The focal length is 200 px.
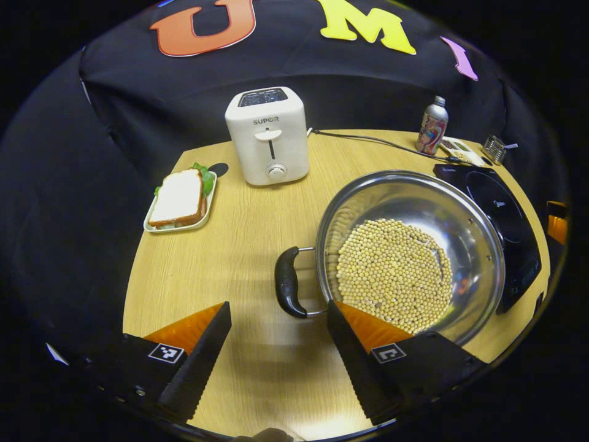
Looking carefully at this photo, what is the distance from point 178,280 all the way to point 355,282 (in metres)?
0.256

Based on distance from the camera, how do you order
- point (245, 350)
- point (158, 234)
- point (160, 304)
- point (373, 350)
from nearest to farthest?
point (373, 350) → point (245, 350) → point (160, 304) → point (158, 234)

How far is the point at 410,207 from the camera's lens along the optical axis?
26.7cm

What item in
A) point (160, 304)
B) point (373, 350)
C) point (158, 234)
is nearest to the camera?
point (373, 350)

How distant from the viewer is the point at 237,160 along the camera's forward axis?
426 millimetres

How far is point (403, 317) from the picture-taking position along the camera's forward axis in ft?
0.628

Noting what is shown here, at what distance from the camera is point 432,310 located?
0.187 m

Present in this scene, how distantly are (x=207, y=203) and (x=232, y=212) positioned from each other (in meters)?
0.053

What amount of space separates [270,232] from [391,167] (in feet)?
0.976

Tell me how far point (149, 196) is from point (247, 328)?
0.614 meters

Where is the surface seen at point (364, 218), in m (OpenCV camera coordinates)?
(0.102, -0.005, 0.274)

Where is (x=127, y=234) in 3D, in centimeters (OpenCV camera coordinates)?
(-50.6, 4.6, 43.9)

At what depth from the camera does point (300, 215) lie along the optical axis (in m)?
0.311

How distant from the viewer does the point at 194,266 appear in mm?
265

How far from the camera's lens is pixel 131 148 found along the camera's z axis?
0.421 metres

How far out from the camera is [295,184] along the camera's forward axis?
35.5 cm

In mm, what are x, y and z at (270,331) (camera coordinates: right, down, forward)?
(-27, 151, 202)

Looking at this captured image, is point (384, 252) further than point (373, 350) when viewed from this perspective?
Yes

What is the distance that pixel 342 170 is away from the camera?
0.371m

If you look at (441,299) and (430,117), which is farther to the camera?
(430,117)

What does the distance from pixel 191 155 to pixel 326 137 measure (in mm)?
379

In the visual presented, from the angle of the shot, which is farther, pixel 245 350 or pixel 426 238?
pixel 426 238

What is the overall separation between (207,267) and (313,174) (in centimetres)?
26.6
